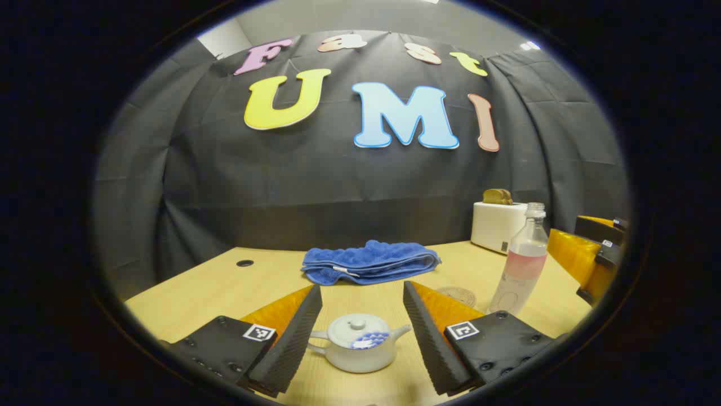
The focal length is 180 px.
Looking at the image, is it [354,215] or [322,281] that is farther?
[354,215]

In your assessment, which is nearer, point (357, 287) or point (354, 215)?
point (357, 287)

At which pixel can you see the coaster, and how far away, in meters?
(459, 295), 0.267 meters

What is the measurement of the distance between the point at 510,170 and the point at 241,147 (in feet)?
3.624

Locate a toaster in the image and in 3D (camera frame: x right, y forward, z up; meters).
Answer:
(498, 225), at (0.432, 0.443, -0.063)

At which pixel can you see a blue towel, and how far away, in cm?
(369, 262), 42.8 cm

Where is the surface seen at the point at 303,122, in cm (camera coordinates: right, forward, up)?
(-20.9, 56.2, 35.0)

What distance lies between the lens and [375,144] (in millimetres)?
567

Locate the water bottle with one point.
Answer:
[521,265]

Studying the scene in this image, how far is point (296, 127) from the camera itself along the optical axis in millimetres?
562

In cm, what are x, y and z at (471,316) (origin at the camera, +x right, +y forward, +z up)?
(6.4, 7.1, -7.2)

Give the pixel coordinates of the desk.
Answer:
(203, 287)

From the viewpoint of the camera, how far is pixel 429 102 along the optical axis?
1.799 ft

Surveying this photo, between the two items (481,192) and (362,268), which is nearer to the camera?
(362,268)

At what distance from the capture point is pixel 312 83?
54.2 cm

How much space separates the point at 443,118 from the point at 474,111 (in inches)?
7.90

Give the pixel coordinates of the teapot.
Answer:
(360, 349)

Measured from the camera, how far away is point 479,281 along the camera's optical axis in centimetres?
30.9

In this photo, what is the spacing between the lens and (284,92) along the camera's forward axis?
540 mm

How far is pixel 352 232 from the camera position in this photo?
589 millimetres

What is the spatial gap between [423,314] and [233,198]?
0.709 m

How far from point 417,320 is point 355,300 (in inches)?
10.23

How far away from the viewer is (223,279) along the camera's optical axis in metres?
0.336
